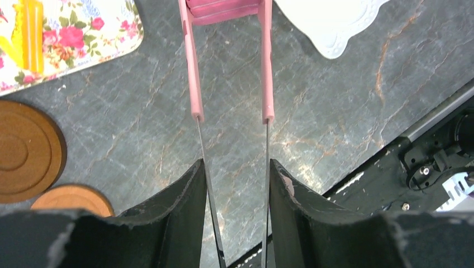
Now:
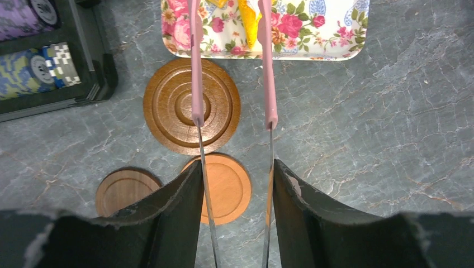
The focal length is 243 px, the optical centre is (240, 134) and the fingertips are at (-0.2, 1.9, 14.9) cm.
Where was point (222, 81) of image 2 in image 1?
[23, 115]
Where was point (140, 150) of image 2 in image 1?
out of view
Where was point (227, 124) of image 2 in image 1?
[50, 155]
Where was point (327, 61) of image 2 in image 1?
[122, 56]
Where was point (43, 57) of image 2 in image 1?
out of view
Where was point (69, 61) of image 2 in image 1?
out of view
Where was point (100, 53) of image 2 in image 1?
out of view
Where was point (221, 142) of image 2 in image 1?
[50, 176]
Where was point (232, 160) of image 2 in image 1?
[76, 187]
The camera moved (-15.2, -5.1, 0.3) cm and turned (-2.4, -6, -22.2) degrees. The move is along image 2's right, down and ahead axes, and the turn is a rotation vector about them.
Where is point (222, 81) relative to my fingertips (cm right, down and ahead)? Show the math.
Match in image 1: (23, 115)
Lens distortion: small
Corrected for the turn = (23, 115) rotated by (2.4, 6, 22.2) degrees = (85, 36)
Shift in x = 85 - 222 = -137 px
Pixels from centre = 85 - 240 = -155 px
Depth = (focal length · move right - pixels from centre · move ahead) / shift = (243 · (-15.2) - (-155) · 0.3) / (-137) = (-3693.6 - (-46.5)) / (-137) = -3647.1 / (-137) = 26.6 cm
Right of the camera ≈ -2.1 cm
Down from the camera ≈ -5.9 cm
Offset = (right, down, depth) - fingertips = (-2.1, -5.9, 26.6) - (-0.2, 1.9, 14.9) = (-1.9, -7.8, 11.7) cm
Would the fingertips close on that exact spot? no
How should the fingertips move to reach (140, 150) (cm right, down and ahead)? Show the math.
Match in image 1: out of view, so can't triangulate
Depth by eye ≈ 28.9 cm
Right of the camera ≈ -12.1 cm
Down from the camera ≈ 1.9 cm
Offset = (right, down, depth) - fingertips = (-12.1, 1.9, 28.9) - (-0.2, 1.9, 14.9) = (-11.9, 0.0, 14.0) cm
Would the fingertips close on that exact spot? no
